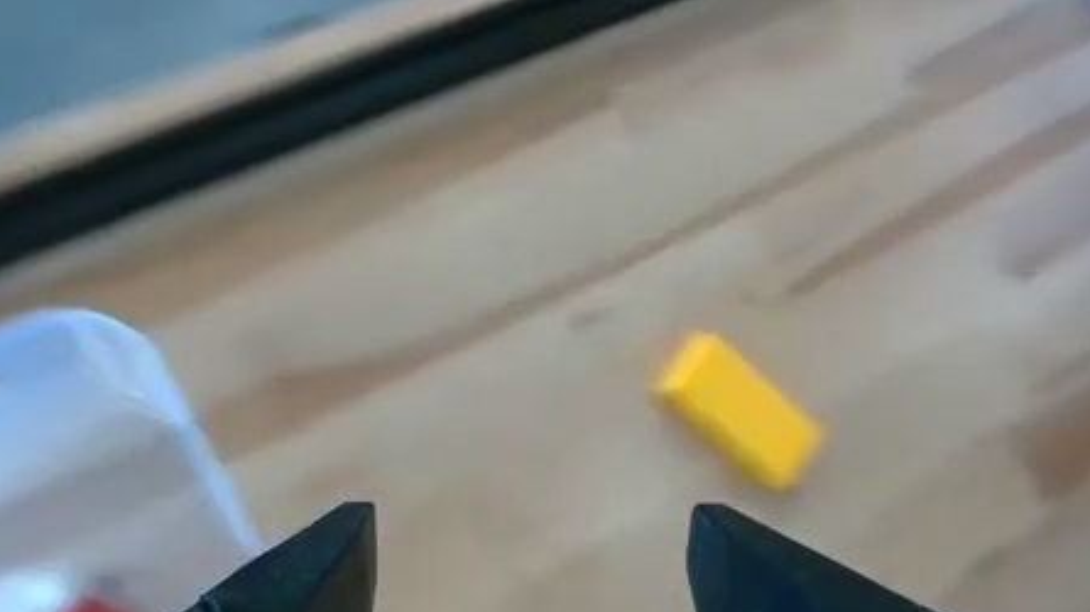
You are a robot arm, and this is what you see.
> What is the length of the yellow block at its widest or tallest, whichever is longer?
about 0.065 m
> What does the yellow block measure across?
about 0.031 m
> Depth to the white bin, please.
about 0.265 m
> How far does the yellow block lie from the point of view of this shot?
about 0.311 m
